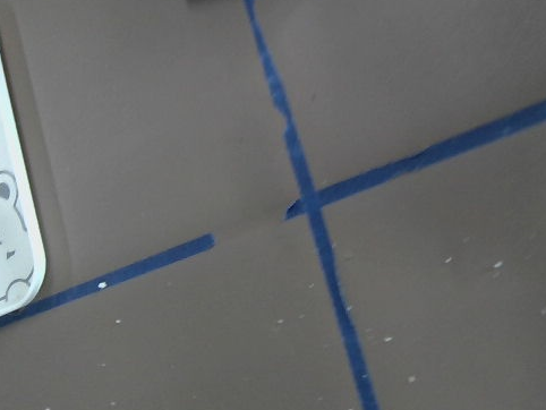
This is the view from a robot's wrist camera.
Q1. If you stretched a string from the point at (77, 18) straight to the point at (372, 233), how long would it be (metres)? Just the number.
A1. 0.280

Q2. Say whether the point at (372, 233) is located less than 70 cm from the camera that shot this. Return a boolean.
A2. True

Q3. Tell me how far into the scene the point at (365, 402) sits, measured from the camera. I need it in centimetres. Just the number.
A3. 29.3

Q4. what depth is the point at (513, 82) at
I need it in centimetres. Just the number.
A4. 25.4

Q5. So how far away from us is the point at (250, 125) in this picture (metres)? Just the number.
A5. 0.328

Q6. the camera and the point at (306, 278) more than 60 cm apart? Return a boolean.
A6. False

